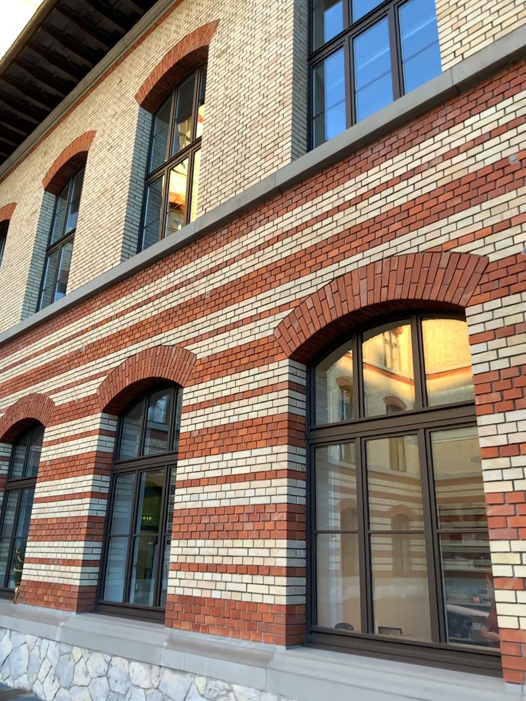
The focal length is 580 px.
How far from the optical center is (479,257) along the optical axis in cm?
413

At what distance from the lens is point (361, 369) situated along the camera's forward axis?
4922 millimetres

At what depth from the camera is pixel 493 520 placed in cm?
356

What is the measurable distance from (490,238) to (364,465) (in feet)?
6.58

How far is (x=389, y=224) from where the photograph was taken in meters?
4.82

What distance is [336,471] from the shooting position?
191 inches

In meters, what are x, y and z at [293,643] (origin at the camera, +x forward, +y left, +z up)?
(4.43, -0.24, -2.29)

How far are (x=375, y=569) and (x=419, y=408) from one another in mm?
1281

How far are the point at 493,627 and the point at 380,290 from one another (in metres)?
2.50

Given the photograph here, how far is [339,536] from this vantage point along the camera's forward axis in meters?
4.67

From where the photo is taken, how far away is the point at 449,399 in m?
4.28

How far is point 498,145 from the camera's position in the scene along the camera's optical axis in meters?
4.26

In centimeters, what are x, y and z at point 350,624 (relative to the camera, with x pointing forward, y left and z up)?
(436, -67, -211)

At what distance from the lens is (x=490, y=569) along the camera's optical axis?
11.5ft

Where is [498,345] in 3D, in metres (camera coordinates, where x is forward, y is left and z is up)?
(3.81, -1.55, -0.01)
